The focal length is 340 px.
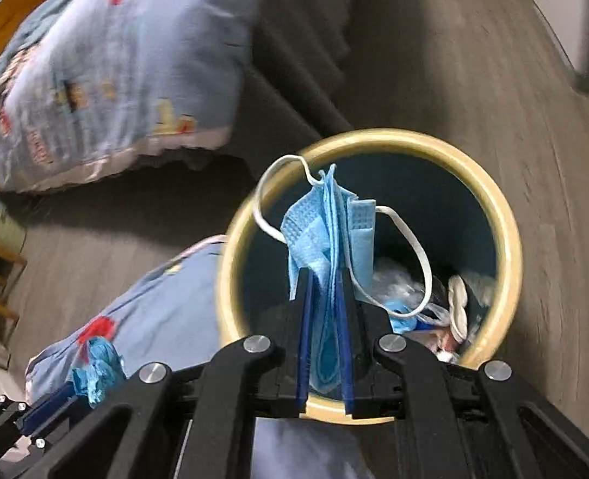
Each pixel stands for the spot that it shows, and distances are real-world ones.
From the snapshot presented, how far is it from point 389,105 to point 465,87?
0.179m

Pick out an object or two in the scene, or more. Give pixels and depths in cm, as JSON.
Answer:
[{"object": "blue face mask", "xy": [329, 225], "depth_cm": 12.8}]

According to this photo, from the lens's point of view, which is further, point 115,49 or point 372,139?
point 115,49

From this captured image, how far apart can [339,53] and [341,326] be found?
1.986 feet

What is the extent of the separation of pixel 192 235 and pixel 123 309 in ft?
1.220

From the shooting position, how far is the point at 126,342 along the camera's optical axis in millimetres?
368

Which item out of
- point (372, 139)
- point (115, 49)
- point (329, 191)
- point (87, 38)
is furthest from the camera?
point (87, 38)

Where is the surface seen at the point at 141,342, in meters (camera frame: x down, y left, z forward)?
(0.127, 0.184, 0.358)

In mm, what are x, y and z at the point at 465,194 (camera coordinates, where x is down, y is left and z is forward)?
(-37, -149, 264)

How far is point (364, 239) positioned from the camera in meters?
0.135

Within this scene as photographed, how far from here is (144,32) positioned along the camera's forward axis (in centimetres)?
27.8

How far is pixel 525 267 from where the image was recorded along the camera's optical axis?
1.375ft

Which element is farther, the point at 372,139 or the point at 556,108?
the point at 556,108

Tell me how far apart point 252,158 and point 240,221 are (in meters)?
0.204

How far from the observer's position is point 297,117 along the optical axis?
443 millimetres

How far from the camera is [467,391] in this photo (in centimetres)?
6.6

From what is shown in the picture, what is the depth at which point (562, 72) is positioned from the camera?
19.65 inches

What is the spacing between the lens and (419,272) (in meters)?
0.426
